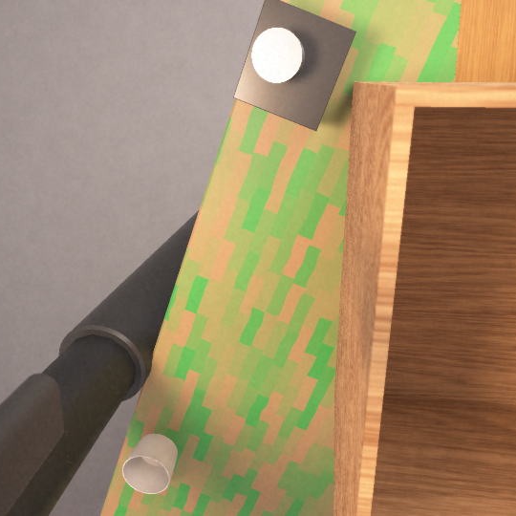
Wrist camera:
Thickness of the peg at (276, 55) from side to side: 3cm
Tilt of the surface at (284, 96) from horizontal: 0 deg
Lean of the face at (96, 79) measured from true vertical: 90 deg
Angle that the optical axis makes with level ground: 67 deg
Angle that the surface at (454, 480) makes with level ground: 90 deg
